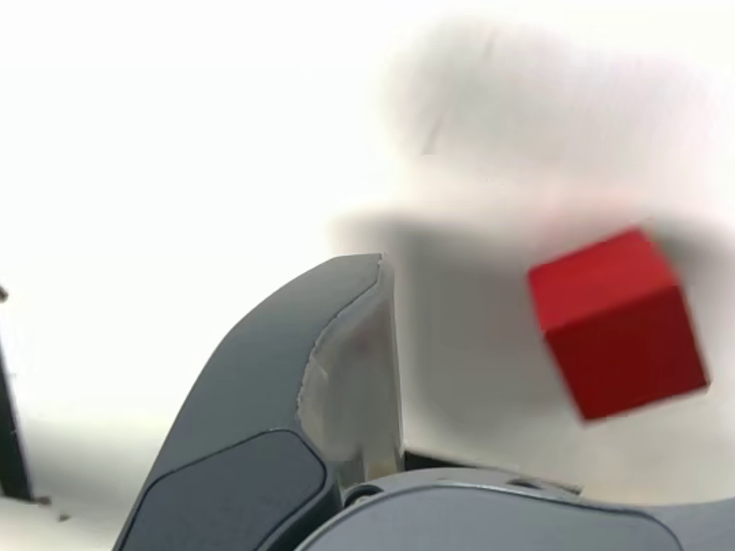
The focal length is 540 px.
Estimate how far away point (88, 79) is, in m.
0.17
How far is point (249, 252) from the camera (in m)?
0.20
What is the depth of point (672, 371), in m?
0.15
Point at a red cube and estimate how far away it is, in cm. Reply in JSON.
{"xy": [616, 323], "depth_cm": 14.8}
